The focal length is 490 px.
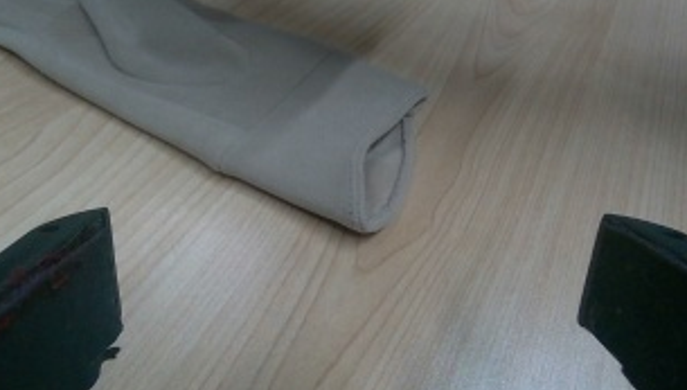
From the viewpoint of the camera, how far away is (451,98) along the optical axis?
8.80 inches

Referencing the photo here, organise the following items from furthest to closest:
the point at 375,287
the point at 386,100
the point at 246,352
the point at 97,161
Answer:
the point at 386,100 → the point at 97,161 → the point at 375,287 → the point at 246,352

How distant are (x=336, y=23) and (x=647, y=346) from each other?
215 mm

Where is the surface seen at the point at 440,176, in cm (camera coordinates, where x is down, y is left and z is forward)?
(-0.7, -3.6, 18.8)

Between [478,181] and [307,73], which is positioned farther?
[307,73]

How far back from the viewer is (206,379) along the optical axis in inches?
4.85

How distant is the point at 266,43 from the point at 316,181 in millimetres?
94

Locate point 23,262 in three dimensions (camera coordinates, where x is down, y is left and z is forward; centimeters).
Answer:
(0.9, 4.3, 6.2)

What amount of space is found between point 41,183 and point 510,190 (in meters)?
0.167

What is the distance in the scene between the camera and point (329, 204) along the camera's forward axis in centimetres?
16.5

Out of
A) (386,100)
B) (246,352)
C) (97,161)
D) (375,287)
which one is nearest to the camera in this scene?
(246,352)

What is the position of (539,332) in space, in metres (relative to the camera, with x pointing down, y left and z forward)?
(0.041, -0.057, 0.147)

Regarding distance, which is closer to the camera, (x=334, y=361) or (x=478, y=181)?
(x=334, y=361)

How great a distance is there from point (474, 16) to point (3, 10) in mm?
234

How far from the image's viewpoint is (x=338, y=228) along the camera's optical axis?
0.536ft

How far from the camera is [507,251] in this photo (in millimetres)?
167

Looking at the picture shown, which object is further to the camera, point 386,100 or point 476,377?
point 386,100

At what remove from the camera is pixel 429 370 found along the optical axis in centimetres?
13.4

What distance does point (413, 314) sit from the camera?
0.477ft

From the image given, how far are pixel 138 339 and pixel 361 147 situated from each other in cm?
10.5

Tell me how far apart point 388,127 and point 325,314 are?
0.291 ft

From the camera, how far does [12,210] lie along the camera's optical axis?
0.150 m

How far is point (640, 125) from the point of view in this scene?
8.94 inches
